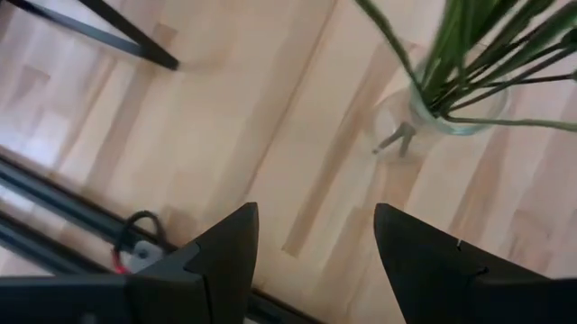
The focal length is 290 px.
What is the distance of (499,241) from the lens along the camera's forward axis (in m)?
0.271

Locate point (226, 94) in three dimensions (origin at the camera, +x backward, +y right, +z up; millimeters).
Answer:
(-312, -69, 76)

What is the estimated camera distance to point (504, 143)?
0.905ft

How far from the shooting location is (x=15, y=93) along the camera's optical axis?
1.125 ft

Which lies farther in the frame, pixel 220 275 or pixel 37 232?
pixel 37 232

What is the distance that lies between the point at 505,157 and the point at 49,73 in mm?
502

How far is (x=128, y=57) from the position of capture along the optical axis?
328 millimetres

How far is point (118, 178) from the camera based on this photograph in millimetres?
321

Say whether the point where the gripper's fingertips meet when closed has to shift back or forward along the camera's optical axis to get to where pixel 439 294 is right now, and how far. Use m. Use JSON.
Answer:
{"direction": "back", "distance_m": 0.041}

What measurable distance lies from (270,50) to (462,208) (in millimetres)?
249

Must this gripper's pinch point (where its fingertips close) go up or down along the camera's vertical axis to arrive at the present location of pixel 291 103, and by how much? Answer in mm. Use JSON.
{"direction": "up", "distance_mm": 84}

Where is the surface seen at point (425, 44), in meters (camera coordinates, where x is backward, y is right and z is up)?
(-0.290, 0.134, 0.121)

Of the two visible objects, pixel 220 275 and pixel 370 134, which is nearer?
pixel 220 275

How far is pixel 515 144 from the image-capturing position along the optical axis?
0.275 meters

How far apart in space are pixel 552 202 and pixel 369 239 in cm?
17.1

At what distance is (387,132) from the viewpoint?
290mm

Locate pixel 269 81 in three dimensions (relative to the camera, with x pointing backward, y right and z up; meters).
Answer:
(-0.307, -0.023, 0.088)

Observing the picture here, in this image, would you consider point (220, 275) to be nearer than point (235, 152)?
Yes

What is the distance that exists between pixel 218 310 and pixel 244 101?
26.6 centimetres

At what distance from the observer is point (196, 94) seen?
31.6 cm

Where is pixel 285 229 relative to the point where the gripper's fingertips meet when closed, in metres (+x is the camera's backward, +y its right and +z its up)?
(-0.186, -0.016, -0.046)

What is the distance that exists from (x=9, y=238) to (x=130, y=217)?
5.26 inches

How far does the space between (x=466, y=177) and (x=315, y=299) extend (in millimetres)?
188

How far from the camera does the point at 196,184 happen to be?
31.0cm

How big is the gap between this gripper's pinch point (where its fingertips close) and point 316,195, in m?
0.186
